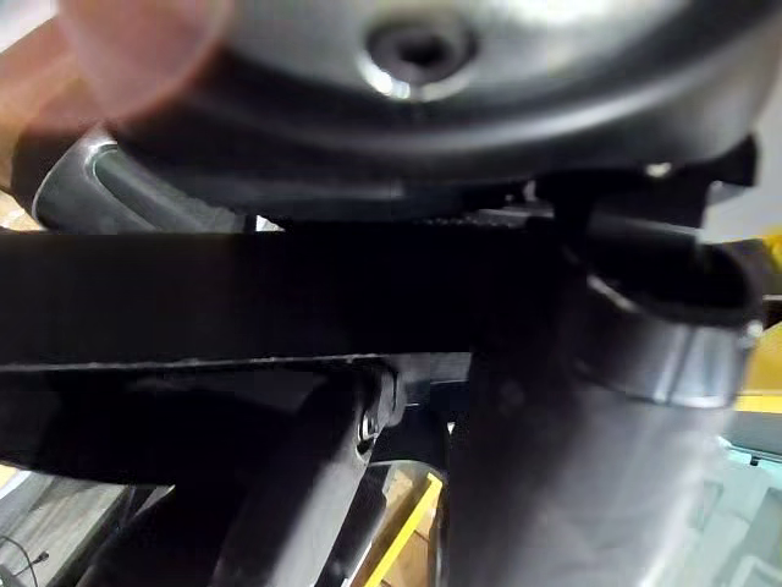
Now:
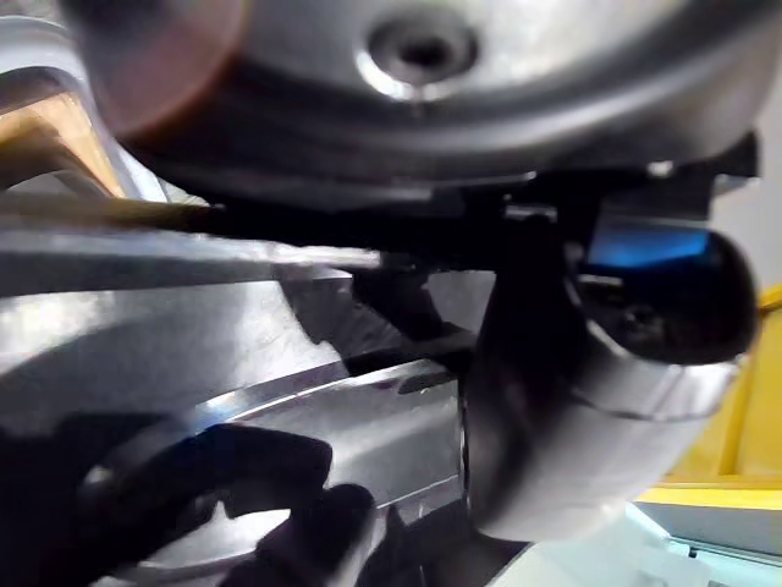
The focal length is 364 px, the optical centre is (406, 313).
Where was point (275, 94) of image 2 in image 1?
on the gripper
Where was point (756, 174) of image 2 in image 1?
on the gripper
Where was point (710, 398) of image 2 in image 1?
on the gripper
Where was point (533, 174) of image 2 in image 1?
on the gripper
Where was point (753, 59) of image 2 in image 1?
on the gripper
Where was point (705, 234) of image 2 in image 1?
on the gripper
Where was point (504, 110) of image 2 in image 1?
on the gripper
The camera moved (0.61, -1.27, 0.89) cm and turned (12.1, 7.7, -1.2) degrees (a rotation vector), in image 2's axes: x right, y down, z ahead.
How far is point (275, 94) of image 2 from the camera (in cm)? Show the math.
In image 1: it moves with the camera, so can't triangulate
Depth ≈ 4.7 cm
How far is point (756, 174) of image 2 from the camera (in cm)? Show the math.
In image 1: it moves with the camera, so can't triangulate
Depth ≈ 5.1 cm
